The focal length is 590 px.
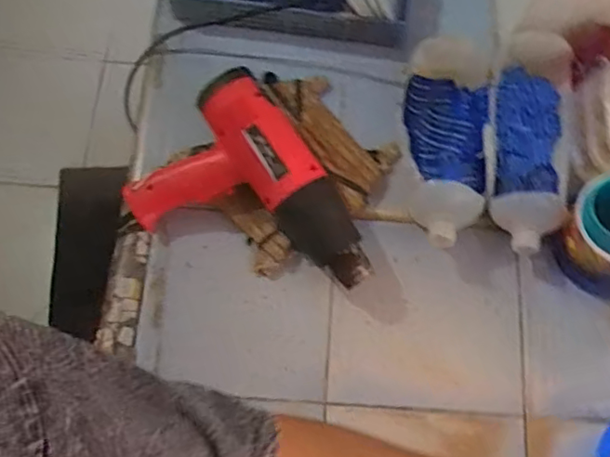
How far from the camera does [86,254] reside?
5.878 ft

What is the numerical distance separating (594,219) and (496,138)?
0.154m

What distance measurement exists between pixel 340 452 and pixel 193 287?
0.264 metres

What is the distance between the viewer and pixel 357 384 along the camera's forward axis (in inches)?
23.57

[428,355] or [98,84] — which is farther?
[98,84]

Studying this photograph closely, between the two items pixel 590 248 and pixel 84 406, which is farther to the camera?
pixel 590 248

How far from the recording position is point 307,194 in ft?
1.907

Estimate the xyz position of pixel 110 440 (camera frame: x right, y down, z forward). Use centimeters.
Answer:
(-10.5, 11.4, 32.0)

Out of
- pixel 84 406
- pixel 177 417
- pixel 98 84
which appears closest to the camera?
pixel 84 406

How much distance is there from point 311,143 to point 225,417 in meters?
0.350

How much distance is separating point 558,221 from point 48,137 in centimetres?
171.5

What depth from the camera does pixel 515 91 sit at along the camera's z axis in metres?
0.680

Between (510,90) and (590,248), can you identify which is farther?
(510,90)

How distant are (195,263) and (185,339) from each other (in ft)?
0.269

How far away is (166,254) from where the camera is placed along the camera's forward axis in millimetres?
650

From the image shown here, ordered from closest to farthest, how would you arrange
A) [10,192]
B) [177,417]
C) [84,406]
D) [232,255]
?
[84,406], [177,417], [232,255], [10,192]

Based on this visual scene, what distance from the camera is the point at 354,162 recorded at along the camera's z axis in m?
0.670

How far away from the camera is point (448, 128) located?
2.271ft

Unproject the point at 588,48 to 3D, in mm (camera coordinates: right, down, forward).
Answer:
(309, -196, 648)

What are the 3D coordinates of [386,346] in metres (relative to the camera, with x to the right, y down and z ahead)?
(0.084, 0.122, 0.612)

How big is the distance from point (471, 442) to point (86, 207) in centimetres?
137.1

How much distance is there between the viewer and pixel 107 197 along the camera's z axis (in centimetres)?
165.7

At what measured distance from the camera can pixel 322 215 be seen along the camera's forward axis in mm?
581
